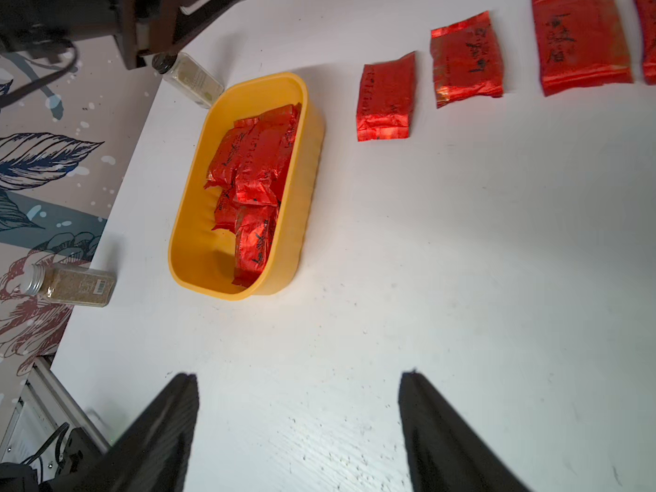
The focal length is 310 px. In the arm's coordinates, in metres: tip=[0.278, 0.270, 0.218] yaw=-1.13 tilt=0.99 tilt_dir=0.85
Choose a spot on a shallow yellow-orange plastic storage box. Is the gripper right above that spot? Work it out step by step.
Shallow yellow-orange plastic storage box: pixel (202, 250)
Spot straight below the gripper: (427, 370)
Error right in the picture ≈ -0.237 m
Error up in the picture ≈ 0.119 m
Picture right, in the arm's axes = (cos(yaw), sin(yaw)) = (cos(-1.13), sin(-1.13)) = (0.427, -0.904)
Picture up, in the arm's axes = (-sin(yaw), cos(yaw)) = (0.904, 0.427)
Move = error right * picture right + error up * picture up = -0.237 * (0.427, -0.904) + 0.119 * (0.904, 0.427) = (0.006, 0.265) m
Goal = tip + move = (0.278, 0.270) + (0.006, 0.265) = (0.284, 0.535) m
Distance to move = sqrt(0.006^2 + 0.265^2) = 0.265 m
Lined up (within 0.02 m)? 0.265 >= 0.02, so no
